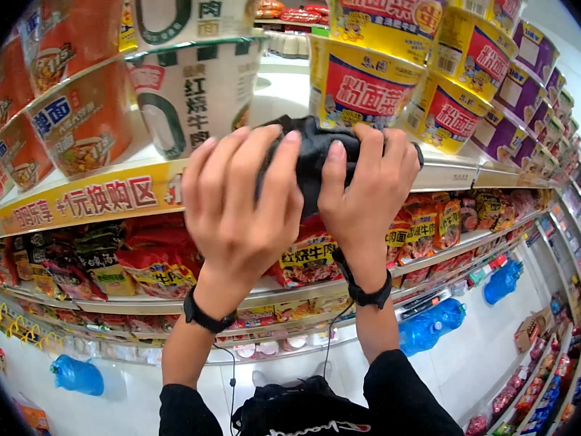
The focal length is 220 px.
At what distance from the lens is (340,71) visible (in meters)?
0.18

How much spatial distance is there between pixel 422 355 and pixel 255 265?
1.31 metres

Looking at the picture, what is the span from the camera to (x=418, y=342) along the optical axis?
92.9cm

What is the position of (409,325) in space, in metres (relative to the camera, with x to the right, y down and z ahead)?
(0.695, 0.637, 1.063)

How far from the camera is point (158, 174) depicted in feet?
0.57

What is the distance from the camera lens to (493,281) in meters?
1.23

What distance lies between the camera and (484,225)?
0.59m

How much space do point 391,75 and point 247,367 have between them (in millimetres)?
1918

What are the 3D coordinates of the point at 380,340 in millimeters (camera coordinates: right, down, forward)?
(140, 191, 289)

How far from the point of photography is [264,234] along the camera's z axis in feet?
0.50

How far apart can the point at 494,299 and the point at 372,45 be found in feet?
7.04

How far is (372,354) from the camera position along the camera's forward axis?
307 millimetres

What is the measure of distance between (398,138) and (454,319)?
133.3 cm

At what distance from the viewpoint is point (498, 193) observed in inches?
24.33

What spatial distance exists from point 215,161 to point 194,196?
0.03 meters

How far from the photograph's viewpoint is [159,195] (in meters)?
0.19

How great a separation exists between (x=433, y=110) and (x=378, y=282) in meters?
0.25

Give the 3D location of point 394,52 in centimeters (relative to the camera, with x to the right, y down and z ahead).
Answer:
(9.9, -15.9, 15.2)
